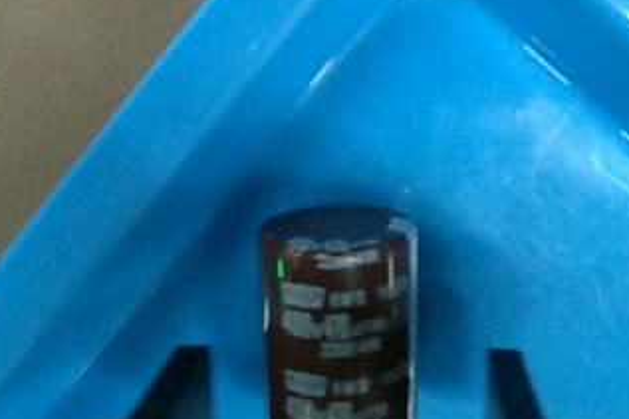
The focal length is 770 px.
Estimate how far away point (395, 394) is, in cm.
14.7
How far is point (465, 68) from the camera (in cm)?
15.4
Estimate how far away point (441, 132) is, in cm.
15.6
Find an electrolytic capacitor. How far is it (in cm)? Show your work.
Location: (340, 344)
Edge pixels: (266, 348), (413, 348)
Apparent size = 413 - 266 = 147 px
True size: about 2.8 cm
Depth = focal length * true size / apparent size = 770 * 2.8 / 147 = 14.7 cm
